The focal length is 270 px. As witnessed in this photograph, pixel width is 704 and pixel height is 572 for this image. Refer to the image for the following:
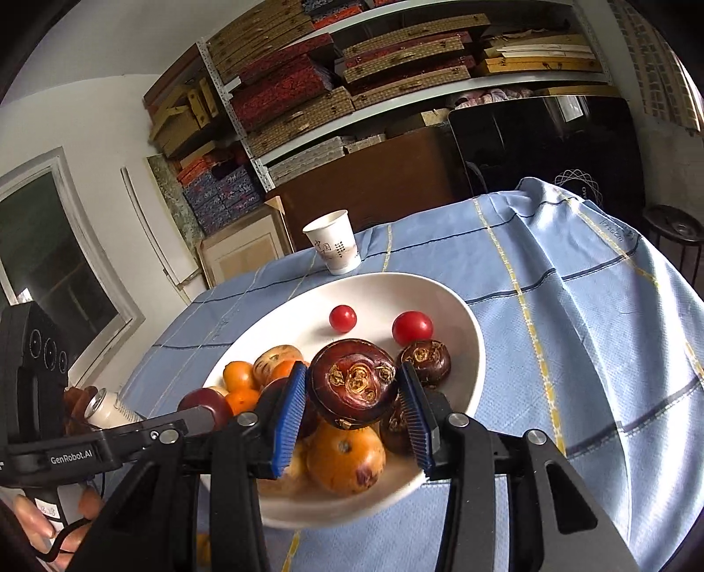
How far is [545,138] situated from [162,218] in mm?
1964

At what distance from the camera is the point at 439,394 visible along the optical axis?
0.094 m

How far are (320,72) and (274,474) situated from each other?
1.281 meters

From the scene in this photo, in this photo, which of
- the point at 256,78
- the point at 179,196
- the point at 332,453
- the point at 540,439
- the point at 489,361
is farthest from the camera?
the point at 179,196

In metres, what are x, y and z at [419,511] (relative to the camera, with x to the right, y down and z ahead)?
(0.037, 0.119, 0.115)

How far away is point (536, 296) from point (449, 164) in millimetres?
978

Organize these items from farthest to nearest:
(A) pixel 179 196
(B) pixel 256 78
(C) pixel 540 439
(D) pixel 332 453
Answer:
1. (A) pixel 179 196
2. (B) pixel 256 78
3. (D) pixel 332 453
4. (C) pixel 540 439

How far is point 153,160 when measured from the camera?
115.2 centimetres

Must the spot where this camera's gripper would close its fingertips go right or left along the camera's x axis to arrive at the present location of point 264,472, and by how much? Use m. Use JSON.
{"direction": "left", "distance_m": 0.026}

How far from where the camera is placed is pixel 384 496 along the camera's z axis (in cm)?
10.4

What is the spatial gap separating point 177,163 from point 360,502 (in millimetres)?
1920

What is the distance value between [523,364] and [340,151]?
121.7cm

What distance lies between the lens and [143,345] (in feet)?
3.542

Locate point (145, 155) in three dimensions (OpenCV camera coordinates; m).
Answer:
(-1.288, -0.890, 1.120)

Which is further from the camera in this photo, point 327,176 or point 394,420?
point 327,176

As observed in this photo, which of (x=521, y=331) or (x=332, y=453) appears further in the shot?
(x=521, y=331)

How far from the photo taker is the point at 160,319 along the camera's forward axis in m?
1.206

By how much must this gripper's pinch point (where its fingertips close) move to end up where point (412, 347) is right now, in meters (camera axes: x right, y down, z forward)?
(0.040, -0.003, 0.054)

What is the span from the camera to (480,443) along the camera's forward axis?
65 millimetres

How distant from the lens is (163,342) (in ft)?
1.601

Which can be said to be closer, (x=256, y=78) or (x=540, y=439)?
(x=540, y=439)

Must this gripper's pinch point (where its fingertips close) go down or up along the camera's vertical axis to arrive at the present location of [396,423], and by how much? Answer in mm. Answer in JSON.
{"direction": "down", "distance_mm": 32}

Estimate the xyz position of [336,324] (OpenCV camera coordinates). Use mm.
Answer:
(-17, 24, 264)

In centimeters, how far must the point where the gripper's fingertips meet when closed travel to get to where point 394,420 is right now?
4.0

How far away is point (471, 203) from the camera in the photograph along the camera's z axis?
0.412 metres

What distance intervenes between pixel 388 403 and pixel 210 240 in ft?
5.319

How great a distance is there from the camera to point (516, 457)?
0.061 meters
